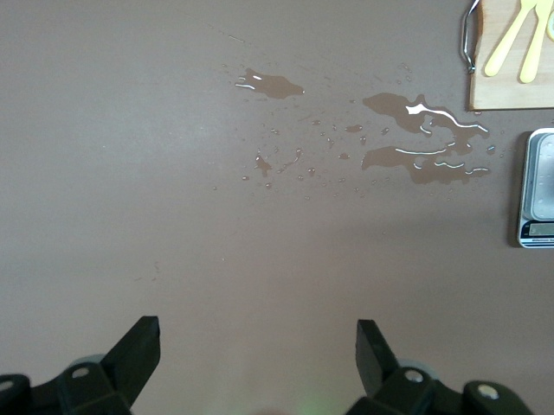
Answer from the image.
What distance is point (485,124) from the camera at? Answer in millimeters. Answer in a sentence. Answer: It's 564 mm away.
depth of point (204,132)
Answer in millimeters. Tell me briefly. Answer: Roughly 581 mm from the viewpoint.
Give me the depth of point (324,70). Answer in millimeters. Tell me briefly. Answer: Around 556 mm.
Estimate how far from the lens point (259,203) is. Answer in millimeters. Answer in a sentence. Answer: It's 602 mm away.
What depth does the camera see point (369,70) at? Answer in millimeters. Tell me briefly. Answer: Maybe 554 mm.
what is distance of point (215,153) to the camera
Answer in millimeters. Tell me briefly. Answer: Somewhere near 587 mm.
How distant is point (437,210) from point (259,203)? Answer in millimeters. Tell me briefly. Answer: approx 318 mm
